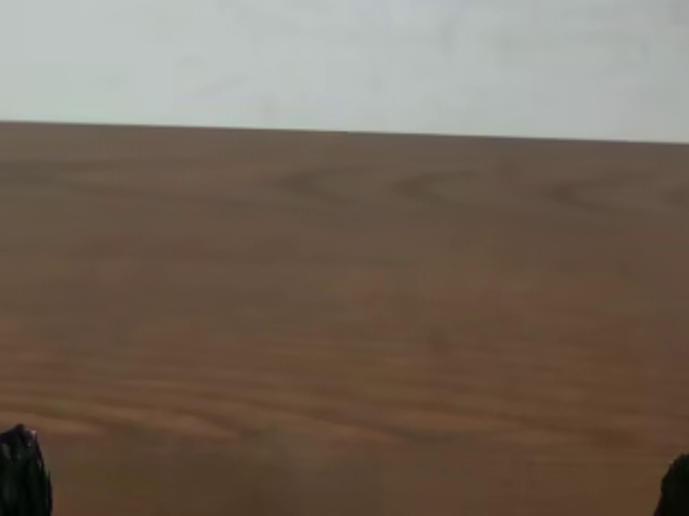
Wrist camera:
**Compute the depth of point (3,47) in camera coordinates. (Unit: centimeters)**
58.1 centimetres

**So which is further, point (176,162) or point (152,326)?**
point (176,162)

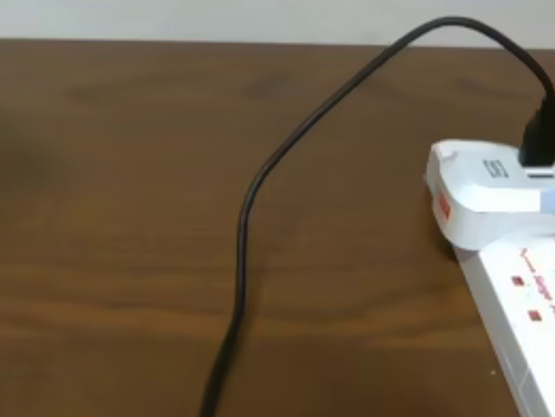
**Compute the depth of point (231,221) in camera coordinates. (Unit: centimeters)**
39.6 centimetres

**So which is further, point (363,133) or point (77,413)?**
point (363,133)

